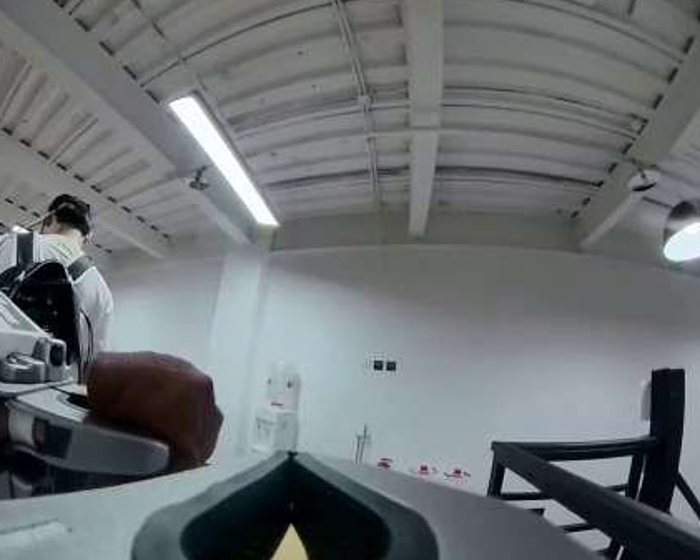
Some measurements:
The estimated depth of point (454, 441) from the camera is one hundred seventy centimetres.
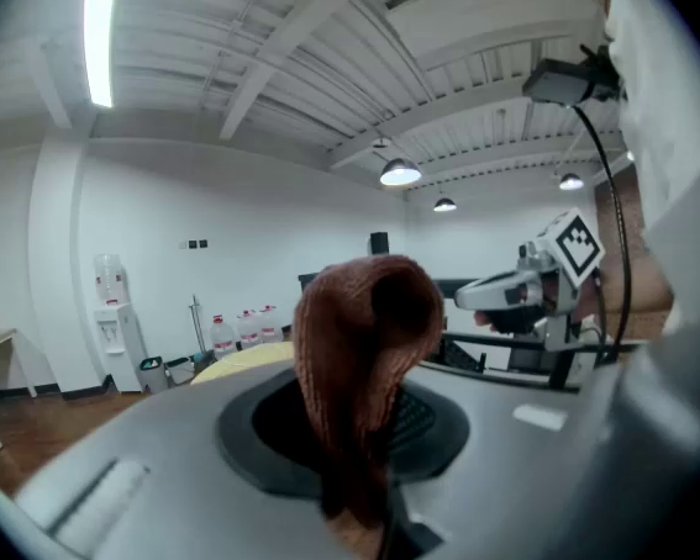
The estimated depth of point (415, 207) from the camera is four hundred three centimetres.
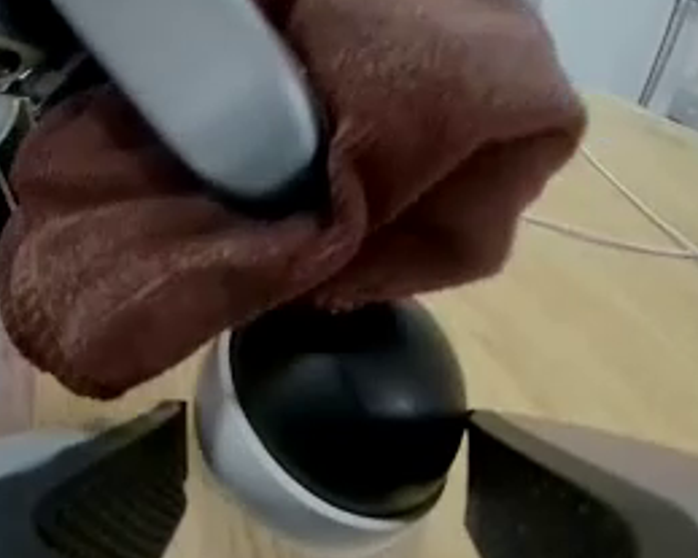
The estimated depth of point (456, 4) from the camera is seven centimetres.
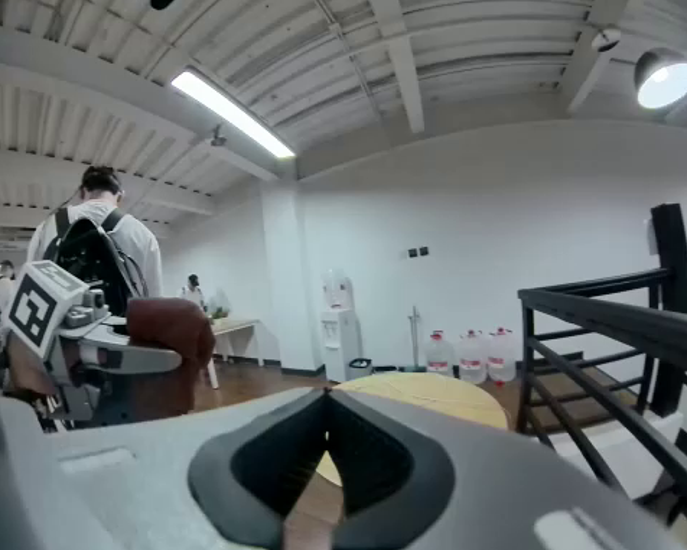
The estimated depth of point (435, 233) from the camera is two hundred one centimetres.
